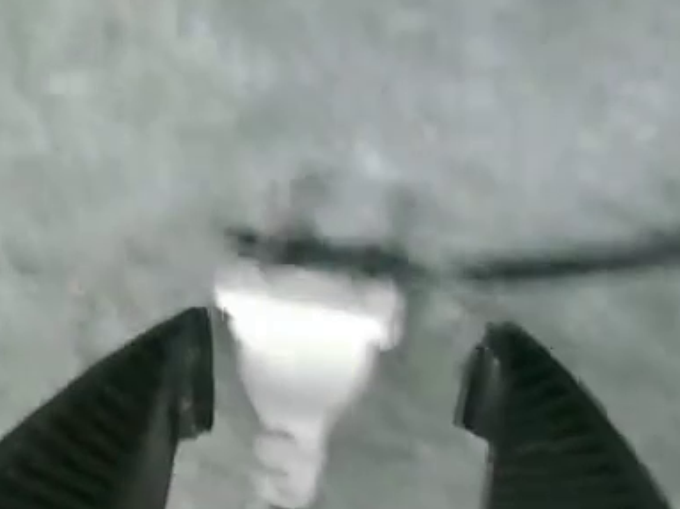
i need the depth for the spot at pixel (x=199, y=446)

5.5 inches

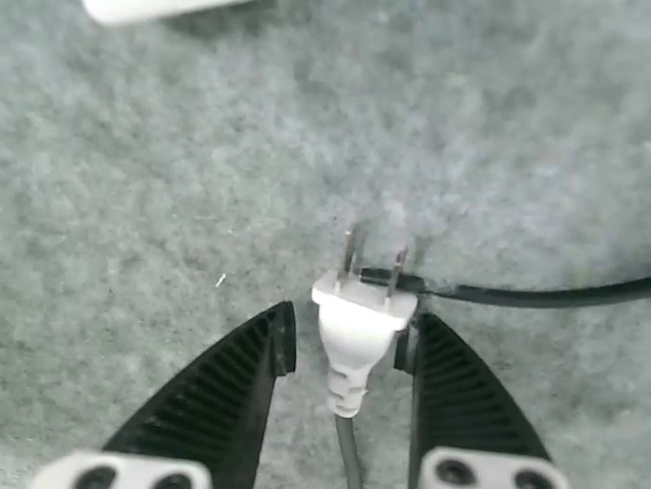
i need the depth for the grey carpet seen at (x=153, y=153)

4.4 inches

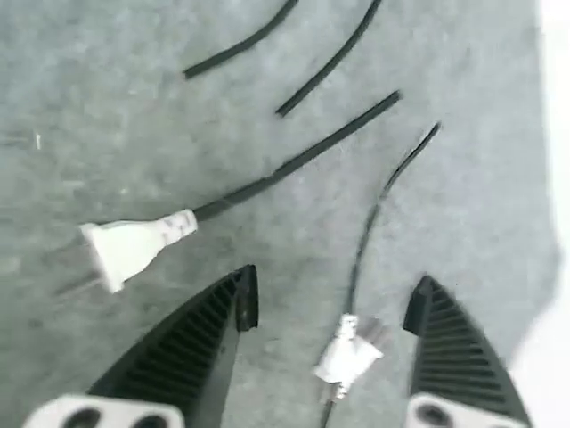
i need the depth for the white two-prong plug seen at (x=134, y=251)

5.9 inches

